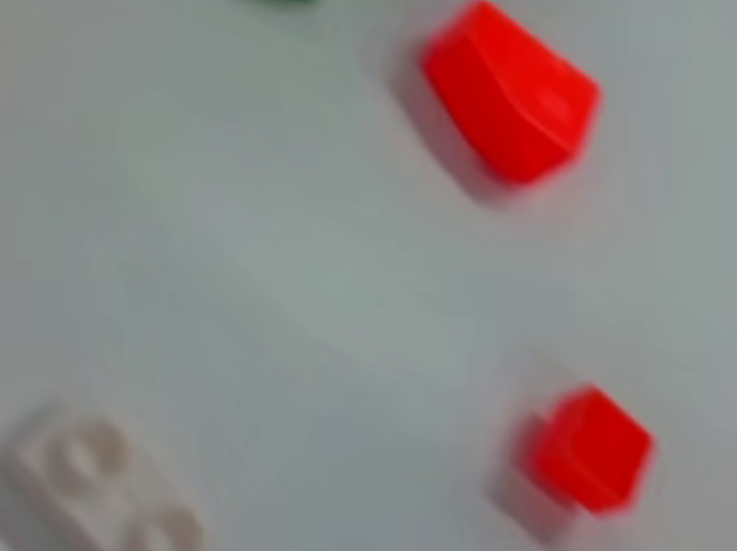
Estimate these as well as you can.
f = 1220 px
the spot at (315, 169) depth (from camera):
22.2 cm
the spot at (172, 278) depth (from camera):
19.9 cm
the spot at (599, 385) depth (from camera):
24.0 cm
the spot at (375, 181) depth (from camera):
22.8 cm
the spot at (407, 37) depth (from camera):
24.5 cm
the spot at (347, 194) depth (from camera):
22.4 cm
